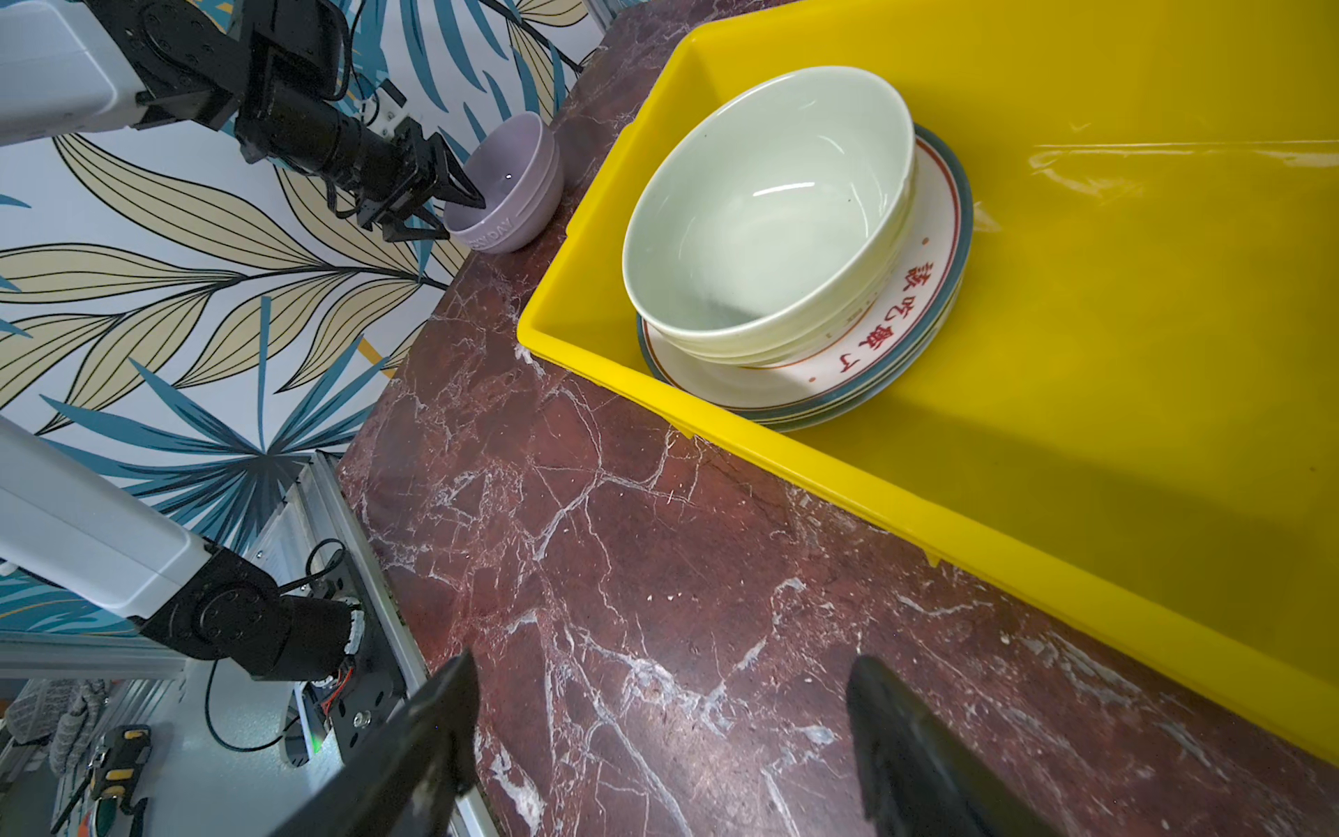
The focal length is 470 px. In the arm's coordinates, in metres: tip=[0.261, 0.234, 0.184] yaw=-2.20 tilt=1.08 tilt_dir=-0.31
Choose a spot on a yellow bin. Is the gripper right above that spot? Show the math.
Yellow bin: pixel (1015, 552)
Spot straight below the gripper: (838, 689)
Offset right in the picture: about 0.075 m
Offset up in the picture: about 0.029 m
Picture right, in the arm's axes = (cos(yaw), sin(yaw)) = (cos(-2.20), sin(-2.20)) = (-0.589, -0.808)
Picture up, in the arm's axes = (-sin(yaw), cos(yaw)) = (0.808, -0.589)
Move = offset right * picture right + offset up * picture up = 0.075 * (-0.589, -0.808) + 0.029 * (0.808, -0.589) = (-0.021, -0.078) m
Goal = tip + move = (0.261, 0.234) + (-0.021, -0.078) = (0.240, 0.156) m
Length of the move = sqrt((-0.021)^2 + (-0.078)^2) = 0.081 m
Lined up (within 0.02 m)? 0.081 >= 0.02, so no
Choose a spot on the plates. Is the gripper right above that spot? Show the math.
Plates: pixel (898, 347)
Spot straight below the gripper: (838, 689)
Offset right in the picture: about 0.064 m
Offset up in the picture: about 0.132 m
Picture right, in the arm's axes = (cos(yaw), sin(yaw)) = (cos(-2.20), sin(-2.20)) = (-0.589, -0.808)
Picture up, in the arm's axes = (-sin(yaw), cos(yaw)) = (0.808, -0.589)
Move = offset right * picture right + offset up * picture up = 0.064 * (-0.589, -0.808) + 0.132 * (0.808, -0.589) = (0.069, -0.129) m
Goal = tip + move = (0.261, 0.234) + (0.069, -0.129) = (0.330, 0.105) m
Length of the move = sqrt(0.069^2 + (-0.129)^2) = 0.146 m
Lined up (within 0.02 m)? 0.146 >= 0.02, so no
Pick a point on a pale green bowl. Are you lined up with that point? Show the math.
Pale green bowl: pixel (761, 210)
Spot straight below the gripper: (838, 689)
Offset right in the picture: about 0.015 m, after correcting for the viewing angle (in raw pixels, the point is left of the landing spot)
Offset up in the picture: about 0.239 m
Picture right, in the arm's axes = (cos(yaw), sin(yaw)) = (cos(-2.20), sin(-2.20)) = (-0.589, -0.808)
Picture up, in the arm's axes = (-sin(yaw), cos(yaw)) = (0.808, -0.589)
Move = offset right * picture right + offset up * picture up = 0.015 * (-0.589, -0.808) + 0.239 * (0.808, -0.589) = (0.184, -0.153) m
Goal = tip + move = (0.261, 0.234) + (0.184, -0.153) = (0.445, 0.081) m
Length of the move = sqrt(0.184^2 + (-0.153)^2) = 0.239 m
Lined up (within 0.02 m)? 0.239 >= 0.02, so no
